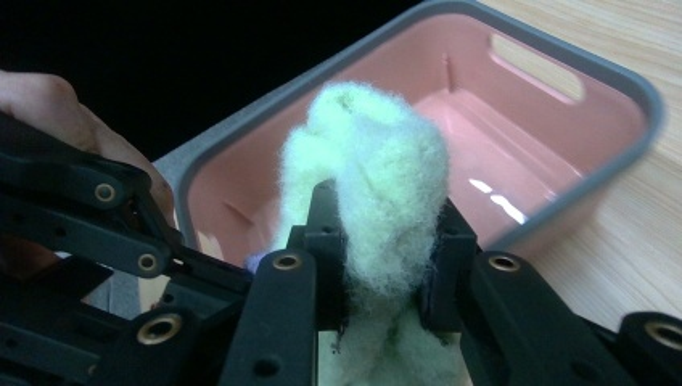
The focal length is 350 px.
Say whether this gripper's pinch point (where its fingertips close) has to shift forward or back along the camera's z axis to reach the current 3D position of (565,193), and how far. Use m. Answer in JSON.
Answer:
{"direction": "forward", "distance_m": 0.048}

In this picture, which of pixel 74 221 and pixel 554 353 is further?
pixel 74 221

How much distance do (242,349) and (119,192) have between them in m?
0.07

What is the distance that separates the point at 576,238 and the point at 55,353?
269 mm

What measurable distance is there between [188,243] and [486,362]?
0.707ft

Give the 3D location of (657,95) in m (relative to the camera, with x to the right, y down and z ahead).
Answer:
(0.155, -0.048, 0.170)

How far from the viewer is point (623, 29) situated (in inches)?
11.92

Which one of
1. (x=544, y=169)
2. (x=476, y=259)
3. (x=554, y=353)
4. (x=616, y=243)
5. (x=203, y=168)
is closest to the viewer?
(x=554, y=353)

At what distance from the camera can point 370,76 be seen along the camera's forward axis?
0.30m

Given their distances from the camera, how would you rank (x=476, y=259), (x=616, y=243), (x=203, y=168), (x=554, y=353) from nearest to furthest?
(x=554, y=353) → (x=476, y=259) → (x=616, y=243) → (x=203, y=168)

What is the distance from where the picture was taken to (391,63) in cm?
29.7

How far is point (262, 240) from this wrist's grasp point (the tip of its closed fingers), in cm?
22.2

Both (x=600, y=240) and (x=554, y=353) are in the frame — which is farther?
(x=600, y=240)

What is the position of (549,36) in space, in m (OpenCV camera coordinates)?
(0.125, -0.094, 0.208)

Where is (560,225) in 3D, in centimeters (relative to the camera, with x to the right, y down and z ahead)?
(12.9, 2.0, 20.4)

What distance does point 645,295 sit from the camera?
0.20 metres

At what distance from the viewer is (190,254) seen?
9.3cm

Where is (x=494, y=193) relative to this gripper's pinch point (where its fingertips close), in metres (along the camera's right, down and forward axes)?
(0.107, -0.006, 0.150)

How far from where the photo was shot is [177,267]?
3.79 inches

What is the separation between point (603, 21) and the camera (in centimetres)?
31.4

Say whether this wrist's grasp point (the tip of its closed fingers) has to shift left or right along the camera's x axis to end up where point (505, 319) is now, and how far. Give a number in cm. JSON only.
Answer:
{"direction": "right", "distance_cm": 1.8}

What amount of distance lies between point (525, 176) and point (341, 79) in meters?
0.16

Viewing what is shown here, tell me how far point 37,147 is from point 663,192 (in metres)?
0.32

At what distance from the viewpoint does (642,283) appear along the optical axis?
204 millimetres

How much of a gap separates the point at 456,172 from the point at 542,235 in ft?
0.32

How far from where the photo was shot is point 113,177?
0.305 feet

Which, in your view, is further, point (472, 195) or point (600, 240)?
point (472, 195)
